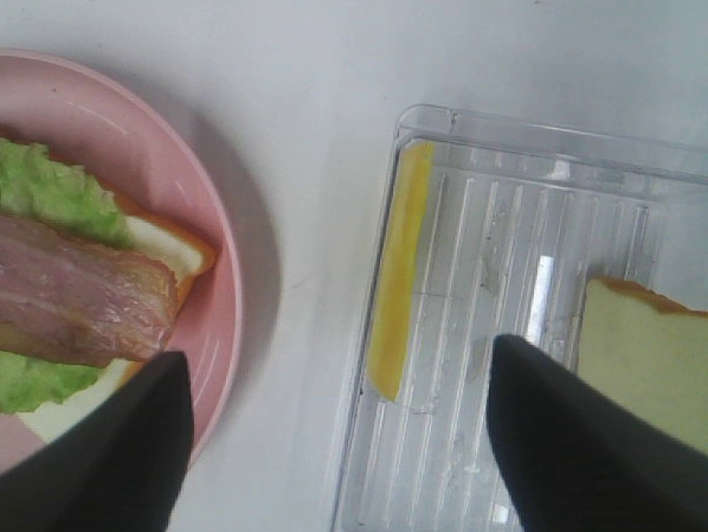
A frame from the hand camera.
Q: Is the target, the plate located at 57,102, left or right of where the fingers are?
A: That's left.
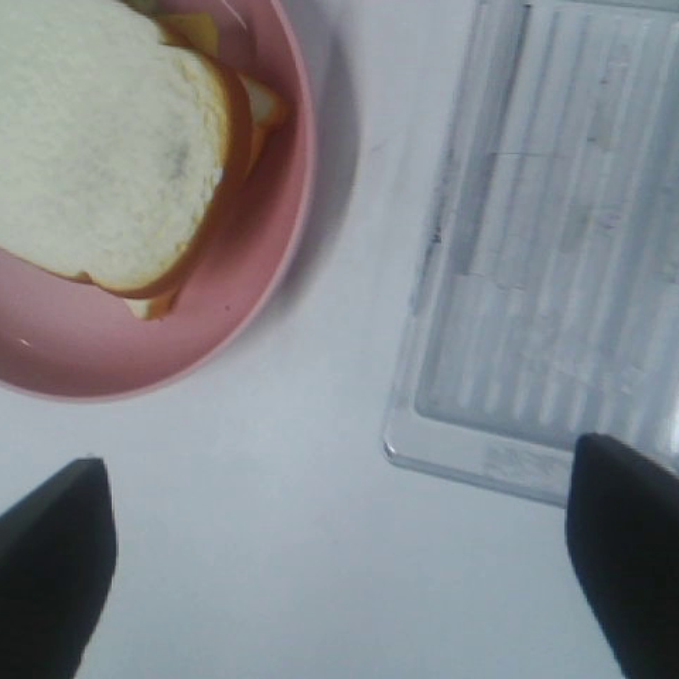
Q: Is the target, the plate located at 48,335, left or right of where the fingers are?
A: That's left.
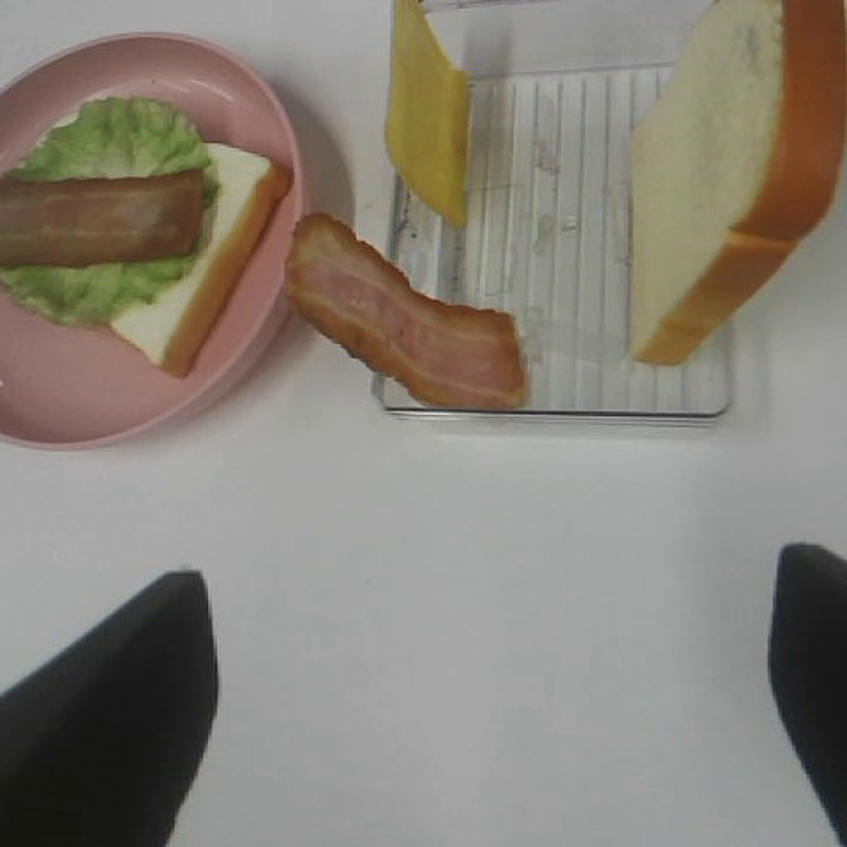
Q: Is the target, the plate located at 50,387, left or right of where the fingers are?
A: That's left.
